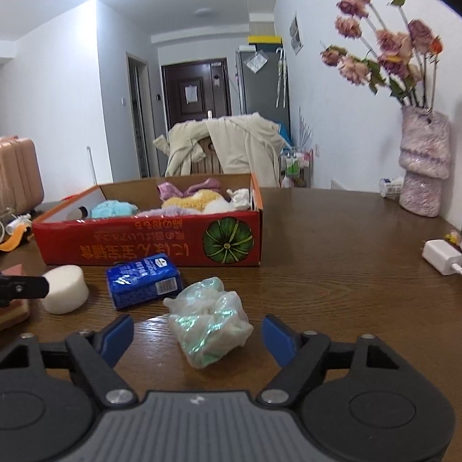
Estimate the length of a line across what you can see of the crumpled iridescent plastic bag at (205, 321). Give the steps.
Physical size ≈ 4.9 cm
Edge pixels: (175, 338), (241, 303)
Size in pixels = √((241 − 175)² + (338 − 303)²) = 75 px
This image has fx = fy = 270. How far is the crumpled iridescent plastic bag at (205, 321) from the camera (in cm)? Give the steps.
Depth = focal length × physical size / size in pixels = 270 × 4.9 / 75 = 17.6 cm
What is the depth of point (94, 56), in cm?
203.6
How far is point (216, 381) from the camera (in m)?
0.175
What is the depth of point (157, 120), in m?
3.945
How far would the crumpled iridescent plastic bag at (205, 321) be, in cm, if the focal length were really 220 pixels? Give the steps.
Depth = focal length × physical size / size in pixels = 220 × 4.9 / 75 = 14.4 cm
